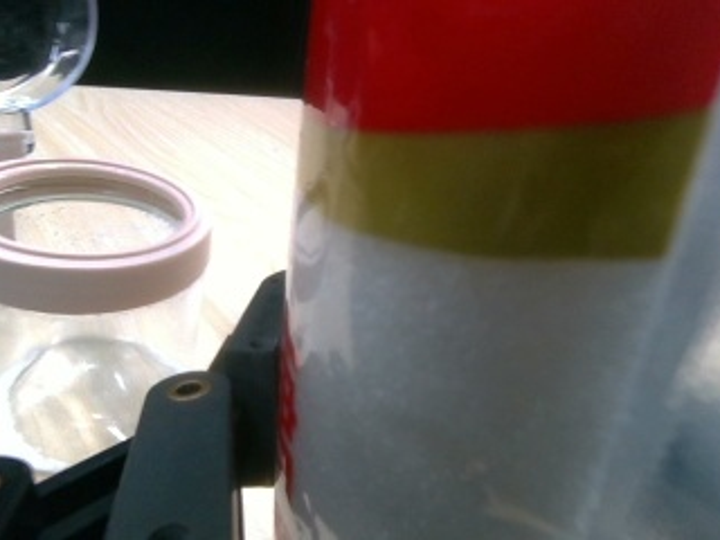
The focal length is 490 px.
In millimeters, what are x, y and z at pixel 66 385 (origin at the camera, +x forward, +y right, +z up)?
(169, -101, -40)

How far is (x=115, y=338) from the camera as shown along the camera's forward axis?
160 millimetres

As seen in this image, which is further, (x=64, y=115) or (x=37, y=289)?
(x=64, y=115)

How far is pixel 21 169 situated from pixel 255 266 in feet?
0.583

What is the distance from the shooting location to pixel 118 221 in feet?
0.627

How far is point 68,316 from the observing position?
0.146m

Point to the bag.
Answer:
(520, 280)

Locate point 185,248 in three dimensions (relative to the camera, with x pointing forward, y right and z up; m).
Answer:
(0.162, -0.058, 0.007)

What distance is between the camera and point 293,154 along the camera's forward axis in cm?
56.4

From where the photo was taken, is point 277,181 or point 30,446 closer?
point 30,446

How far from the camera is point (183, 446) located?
6.1 cm

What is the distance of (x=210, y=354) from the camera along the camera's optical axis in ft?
0.844

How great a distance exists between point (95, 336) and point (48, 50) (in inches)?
4.53

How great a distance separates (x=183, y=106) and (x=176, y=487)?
606 millimetres

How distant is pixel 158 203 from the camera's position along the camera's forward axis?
0.191 meters

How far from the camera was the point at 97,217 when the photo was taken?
0.191 metres

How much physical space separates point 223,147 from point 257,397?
0.478 metres

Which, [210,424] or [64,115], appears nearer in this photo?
[210,424]
